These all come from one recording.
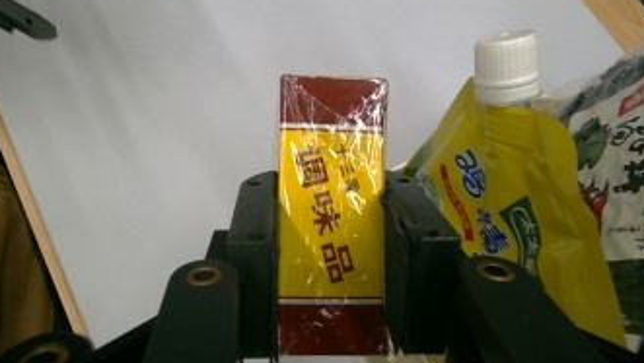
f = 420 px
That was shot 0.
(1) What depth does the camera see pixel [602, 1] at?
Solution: 0.424 m or so.
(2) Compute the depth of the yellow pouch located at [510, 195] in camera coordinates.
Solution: About 0.164 m from the camera.
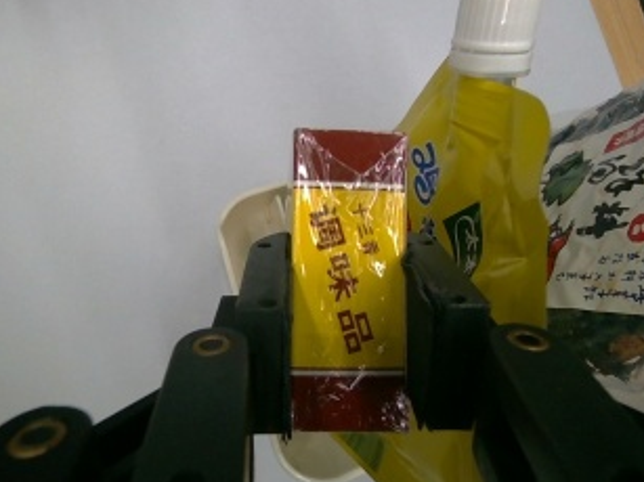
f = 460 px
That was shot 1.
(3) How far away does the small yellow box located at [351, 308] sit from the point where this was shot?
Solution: Depth: 0.096 m.
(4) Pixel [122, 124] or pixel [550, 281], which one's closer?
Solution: That would be pixel [550, 281].
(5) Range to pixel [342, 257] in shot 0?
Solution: 0.097 m or so.
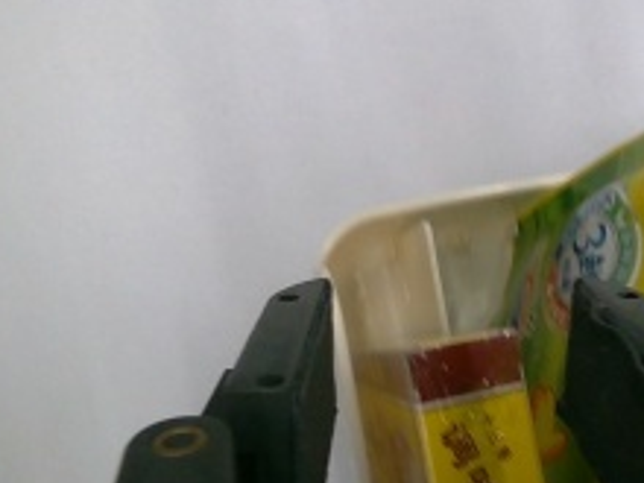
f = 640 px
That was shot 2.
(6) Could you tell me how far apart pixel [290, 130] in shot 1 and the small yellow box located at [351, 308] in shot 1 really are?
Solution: approx 0.235 m
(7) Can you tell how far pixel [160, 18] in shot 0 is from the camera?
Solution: Around 0.356 m.
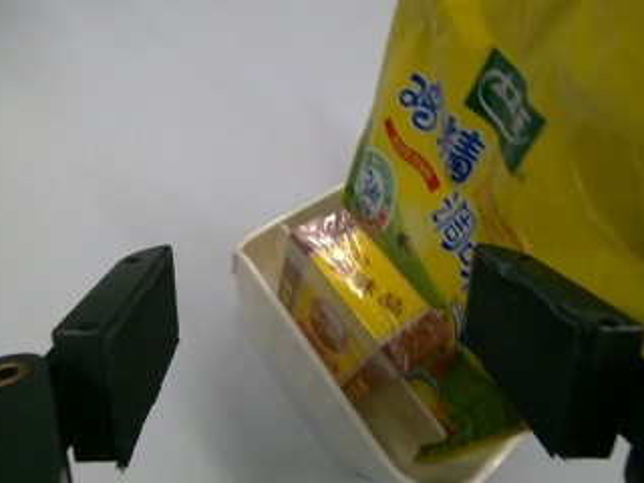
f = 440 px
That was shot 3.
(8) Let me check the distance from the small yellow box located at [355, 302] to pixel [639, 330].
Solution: I'd say 0.082 m.
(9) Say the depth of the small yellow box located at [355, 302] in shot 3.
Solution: Roughly 0.141 m.
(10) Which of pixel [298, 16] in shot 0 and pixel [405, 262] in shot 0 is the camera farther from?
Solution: I'd go with pixel [298, 16] in shot 0.
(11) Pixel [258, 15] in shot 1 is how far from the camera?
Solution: It's roughly 0.316 m from the lens.
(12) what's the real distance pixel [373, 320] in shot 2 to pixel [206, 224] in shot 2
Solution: Estimated: 0.072 m.
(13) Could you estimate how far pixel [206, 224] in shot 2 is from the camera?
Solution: Looks like 0.247 m.
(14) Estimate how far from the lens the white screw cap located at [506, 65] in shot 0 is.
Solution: I'd say 0.145 m.
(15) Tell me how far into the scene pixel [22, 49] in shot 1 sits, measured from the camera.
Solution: Its depth is about 0.276 m.
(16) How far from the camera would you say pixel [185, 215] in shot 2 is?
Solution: Roughly 0.246 m from the viewpoint.
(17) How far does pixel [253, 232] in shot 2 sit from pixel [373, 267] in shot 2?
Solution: Best guess: 0.049 m.
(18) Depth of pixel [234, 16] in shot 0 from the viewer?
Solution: The camera is 0.365 m from pixel [234, 16] in shot 0.
